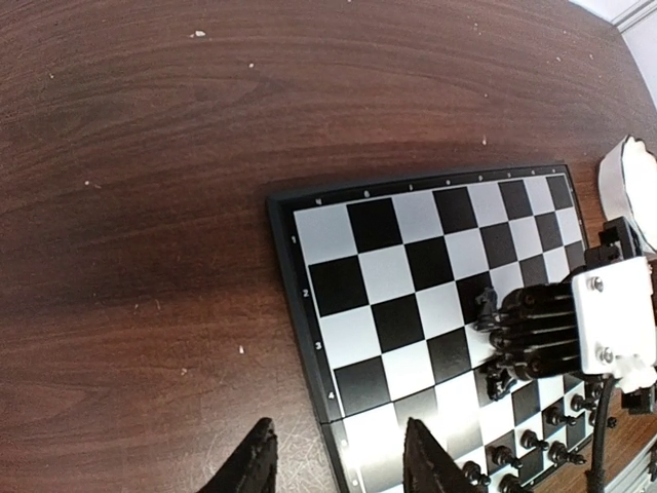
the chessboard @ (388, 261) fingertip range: 13.4 centimeters
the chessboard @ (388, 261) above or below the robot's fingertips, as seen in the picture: above
